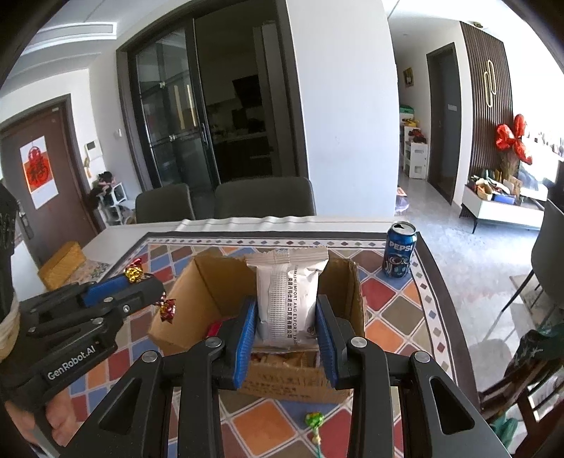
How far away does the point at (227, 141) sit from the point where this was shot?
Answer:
319.7 cm
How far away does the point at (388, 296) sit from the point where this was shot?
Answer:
38.2 cm
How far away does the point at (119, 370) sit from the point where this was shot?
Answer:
27.9 cm
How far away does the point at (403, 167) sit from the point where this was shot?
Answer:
321.6 cm
